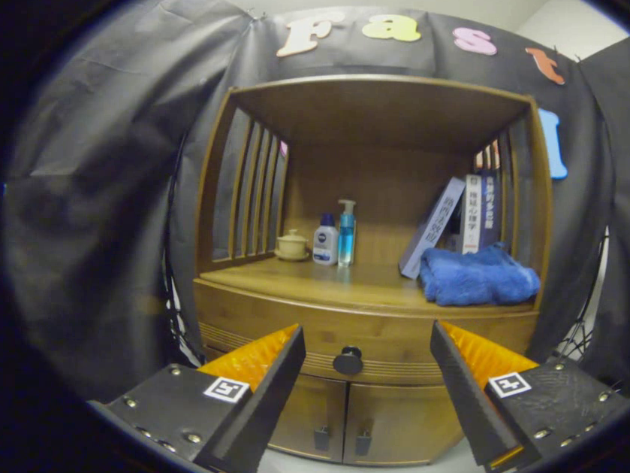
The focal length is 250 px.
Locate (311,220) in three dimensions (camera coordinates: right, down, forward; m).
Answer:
(-0.010, -0.051, 0.701)

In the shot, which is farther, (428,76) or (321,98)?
(428,76)

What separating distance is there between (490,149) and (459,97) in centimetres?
22.4

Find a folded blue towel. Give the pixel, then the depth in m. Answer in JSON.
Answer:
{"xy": [476, 275], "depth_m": 0.270}

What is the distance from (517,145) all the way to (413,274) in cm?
37.8

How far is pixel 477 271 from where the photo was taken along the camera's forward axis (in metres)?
0.277

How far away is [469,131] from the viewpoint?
1.364ft

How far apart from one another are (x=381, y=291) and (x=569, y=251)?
749 millimetres

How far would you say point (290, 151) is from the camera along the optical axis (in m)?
0.692

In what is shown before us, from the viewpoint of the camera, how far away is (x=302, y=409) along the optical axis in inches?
13.08

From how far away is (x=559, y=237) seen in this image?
49.8 centimetres

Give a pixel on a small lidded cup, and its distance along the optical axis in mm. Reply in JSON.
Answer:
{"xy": [292, 245], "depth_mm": 611}

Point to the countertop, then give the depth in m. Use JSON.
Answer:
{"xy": [341, 280], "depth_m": 0.441}

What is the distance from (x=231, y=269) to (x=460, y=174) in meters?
0.641

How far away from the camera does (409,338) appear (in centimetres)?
27.8

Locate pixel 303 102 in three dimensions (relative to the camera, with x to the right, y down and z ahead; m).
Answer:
(-0.037, -0.297, 0.415)

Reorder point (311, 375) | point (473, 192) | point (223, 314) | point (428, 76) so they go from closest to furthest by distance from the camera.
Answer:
point (311, 375), point (223, 314), point (473, 192), point (428, 76)

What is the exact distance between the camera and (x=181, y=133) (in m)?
0.682

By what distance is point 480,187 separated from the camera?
1.362 feet

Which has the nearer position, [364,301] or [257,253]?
[364,301]

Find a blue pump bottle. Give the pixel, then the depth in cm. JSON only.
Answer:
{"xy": [346, 233], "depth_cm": 60.9}
